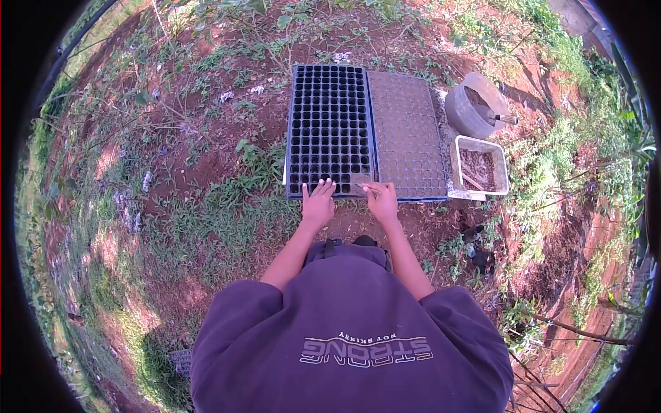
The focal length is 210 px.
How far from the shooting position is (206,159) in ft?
4.382

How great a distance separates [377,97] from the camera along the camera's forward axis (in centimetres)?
69.8

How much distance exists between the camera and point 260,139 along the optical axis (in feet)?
4.492

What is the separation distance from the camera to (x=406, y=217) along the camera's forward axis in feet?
4.833

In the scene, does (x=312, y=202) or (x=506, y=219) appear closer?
(x=312, y=202)

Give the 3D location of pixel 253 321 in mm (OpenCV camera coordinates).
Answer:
(-112, 149, 232)

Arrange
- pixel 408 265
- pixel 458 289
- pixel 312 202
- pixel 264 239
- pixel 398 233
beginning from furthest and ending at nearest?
pixel 264 239, pixel 312 202, pixel 398 233, pixel 408 265, pixel 458 289

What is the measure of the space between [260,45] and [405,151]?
1897 millimetres

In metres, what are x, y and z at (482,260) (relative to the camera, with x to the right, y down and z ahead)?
(1.057, 0.387, 1.258)

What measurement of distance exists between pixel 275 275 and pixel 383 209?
0.294 m

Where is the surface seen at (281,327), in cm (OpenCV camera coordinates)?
(-7.3, 15.1, 23.0)

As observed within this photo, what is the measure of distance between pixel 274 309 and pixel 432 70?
7.270 ft

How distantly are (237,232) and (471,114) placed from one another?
4.933 feet

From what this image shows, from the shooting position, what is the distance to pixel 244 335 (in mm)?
201

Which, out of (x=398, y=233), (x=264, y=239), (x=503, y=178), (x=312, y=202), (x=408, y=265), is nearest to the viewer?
(x=408, y=265)

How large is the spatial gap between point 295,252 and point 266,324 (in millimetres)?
226

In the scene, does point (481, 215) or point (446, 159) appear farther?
point (481, 215)

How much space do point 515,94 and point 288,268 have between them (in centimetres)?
335.2

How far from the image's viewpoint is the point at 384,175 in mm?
673

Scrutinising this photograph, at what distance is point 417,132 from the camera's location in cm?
69.9

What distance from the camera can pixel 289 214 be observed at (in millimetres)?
1398

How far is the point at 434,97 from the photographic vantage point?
77.6 centimetres
